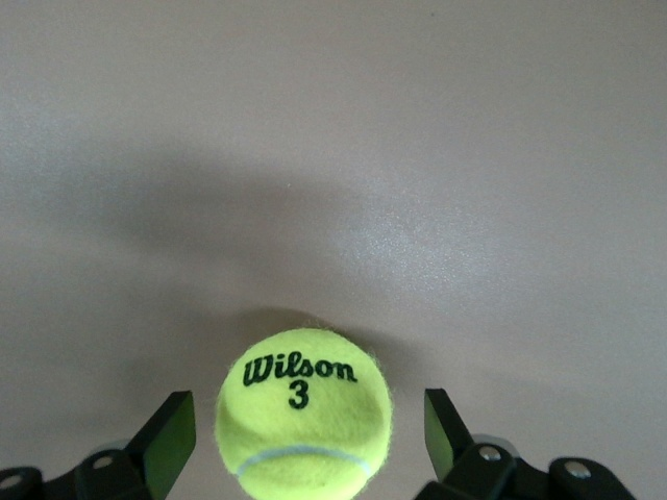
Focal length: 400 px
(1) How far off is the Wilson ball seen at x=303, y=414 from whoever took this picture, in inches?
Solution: approx. 5.2 in
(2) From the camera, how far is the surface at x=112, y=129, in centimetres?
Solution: approx. 17.7 cm
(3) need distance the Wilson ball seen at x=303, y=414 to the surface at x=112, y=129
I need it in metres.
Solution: approx. 0.147 m
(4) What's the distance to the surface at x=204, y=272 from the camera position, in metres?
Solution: approx. 0.185 m
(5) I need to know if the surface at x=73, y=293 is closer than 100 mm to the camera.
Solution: no
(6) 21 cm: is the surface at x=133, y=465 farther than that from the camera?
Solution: no
